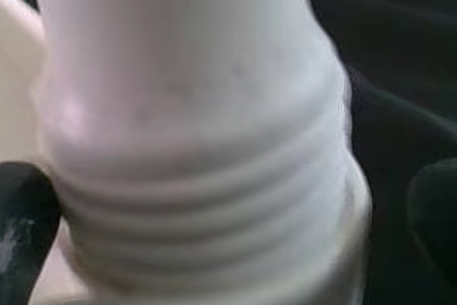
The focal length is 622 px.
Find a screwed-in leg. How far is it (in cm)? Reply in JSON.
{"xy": [158, 0], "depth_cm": 7.0}
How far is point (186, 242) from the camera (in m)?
0.082
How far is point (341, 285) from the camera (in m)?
0.093
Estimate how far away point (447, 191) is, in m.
0.085
